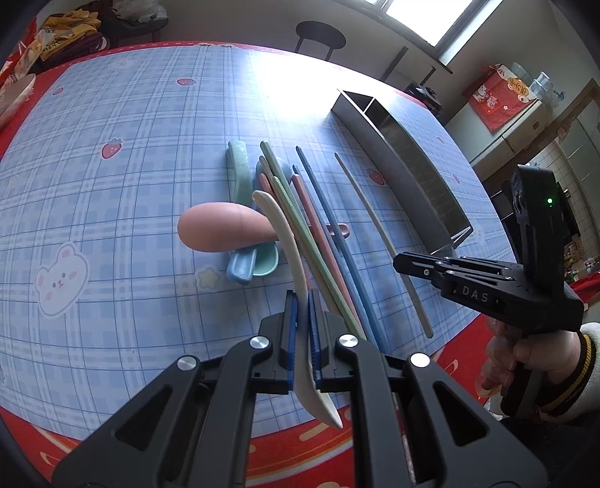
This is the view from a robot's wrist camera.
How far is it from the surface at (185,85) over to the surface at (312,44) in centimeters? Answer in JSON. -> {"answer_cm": 105.1}
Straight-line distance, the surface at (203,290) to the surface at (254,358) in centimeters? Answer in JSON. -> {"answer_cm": 10.3}
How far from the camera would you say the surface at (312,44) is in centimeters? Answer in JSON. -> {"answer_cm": 88.4}
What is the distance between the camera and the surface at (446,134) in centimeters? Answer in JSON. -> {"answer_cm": 57.7}
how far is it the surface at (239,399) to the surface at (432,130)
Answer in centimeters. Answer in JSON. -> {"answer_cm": 70.9}
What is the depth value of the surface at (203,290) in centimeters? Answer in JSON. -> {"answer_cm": 15.6}
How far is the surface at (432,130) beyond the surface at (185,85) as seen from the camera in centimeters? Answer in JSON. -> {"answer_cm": 27.8}
